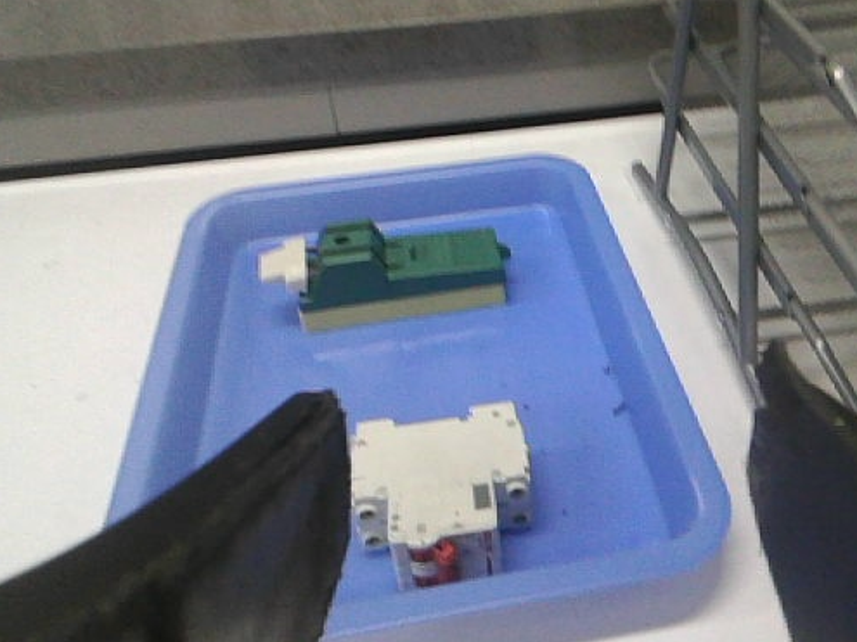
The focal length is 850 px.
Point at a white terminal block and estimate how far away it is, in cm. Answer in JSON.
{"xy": [438, 481], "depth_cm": 36.0}
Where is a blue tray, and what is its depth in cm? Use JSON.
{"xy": [631, 504], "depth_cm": 39.1}
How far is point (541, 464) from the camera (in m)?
0.411
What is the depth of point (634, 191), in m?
0.609
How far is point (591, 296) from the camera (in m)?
0.506
